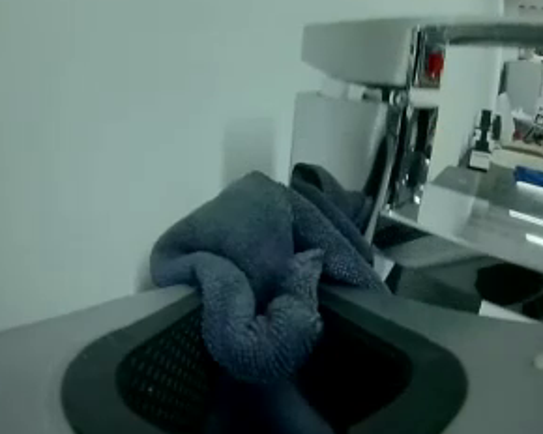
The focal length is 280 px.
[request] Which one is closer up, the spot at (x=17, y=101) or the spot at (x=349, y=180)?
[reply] The spot at (x=17, y=101)
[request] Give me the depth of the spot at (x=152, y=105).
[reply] 9.5 centimetres
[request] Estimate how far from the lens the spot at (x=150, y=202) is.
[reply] 11.0 centimetres
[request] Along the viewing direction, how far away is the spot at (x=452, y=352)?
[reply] 6.7 centimetres
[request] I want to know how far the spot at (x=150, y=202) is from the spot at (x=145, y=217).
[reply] 0.7 centimetres
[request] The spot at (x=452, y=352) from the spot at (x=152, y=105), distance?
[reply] 12.3 centimetres
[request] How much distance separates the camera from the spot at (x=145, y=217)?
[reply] 11.1 centimetres
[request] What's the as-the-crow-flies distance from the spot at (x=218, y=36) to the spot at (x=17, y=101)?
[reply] 8.2 centimetres
